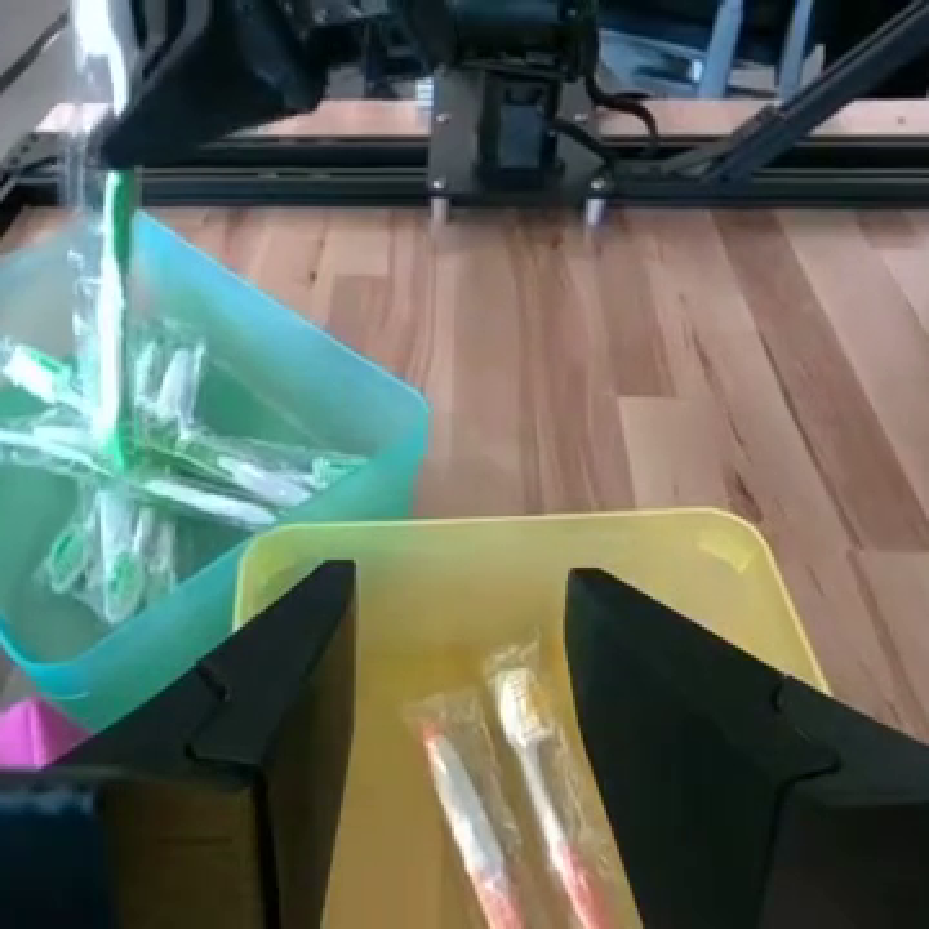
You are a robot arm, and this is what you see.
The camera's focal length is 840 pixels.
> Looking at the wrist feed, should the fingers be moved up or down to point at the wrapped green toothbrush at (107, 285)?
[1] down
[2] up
[2]
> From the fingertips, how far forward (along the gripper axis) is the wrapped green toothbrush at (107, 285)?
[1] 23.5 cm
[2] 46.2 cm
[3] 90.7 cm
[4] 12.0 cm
[1]
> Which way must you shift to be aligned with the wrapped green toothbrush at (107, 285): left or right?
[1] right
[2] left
[2]
